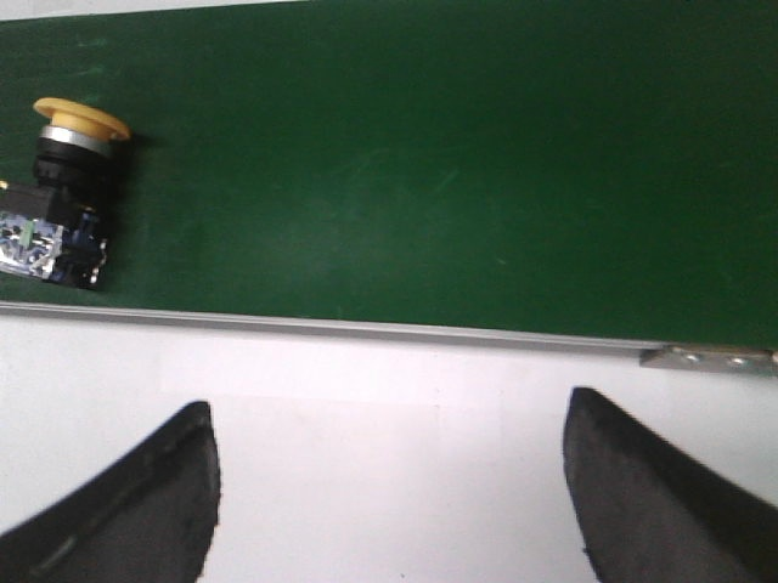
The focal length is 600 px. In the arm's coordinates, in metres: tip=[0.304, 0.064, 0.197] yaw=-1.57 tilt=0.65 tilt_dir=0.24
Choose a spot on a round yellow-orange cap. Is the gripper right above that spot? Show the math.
Round yellow-orange cap: at (74, 115)
Going straight down, the gripper lands at: (466, 440)
Error right in the image ≈ -0.155 m
Error up in the image ≈ 0.140 m
Image right, in the arm's axes = (cos(yaw), sin(yaw)) = (cos(-1.57), sin(-1.57)) = (0.001, -1.000)
Image up, in the arm's axes = (-sin(yaw), cos(yaw)) = (1.000, 0.001)
Move = error right × image right + error up × image up = -0.155 × (0.001, -1.000) + 0.140 × (1.000, 0.001) = (0.140, 0.155) m
Goal = tip + move = (0.304, 0.064) + (0.140, 0.155) = (0.444, 0.219) m
Length of the move = √(0.140² + 0.155²) = 0.209 m
Lined up (within 0.02 m)? 0.209 ≥ 0.02, so no
